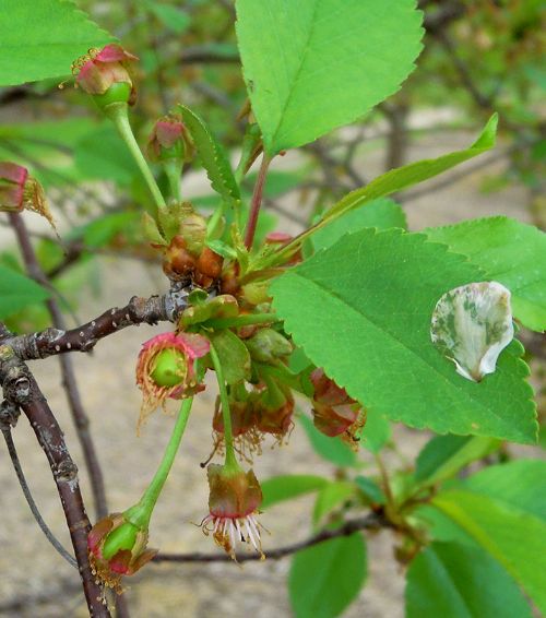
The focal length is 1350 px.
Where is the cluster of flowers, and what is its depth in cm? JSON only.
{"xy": [197, 351], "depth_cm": 20.0}
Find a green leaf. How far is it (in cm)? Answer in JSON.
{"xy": [394, 334], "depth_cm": 19.8}
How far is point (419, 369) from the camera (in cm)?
19.5
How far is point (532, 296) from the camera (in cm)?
22.1
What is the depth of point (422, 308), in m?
0.20
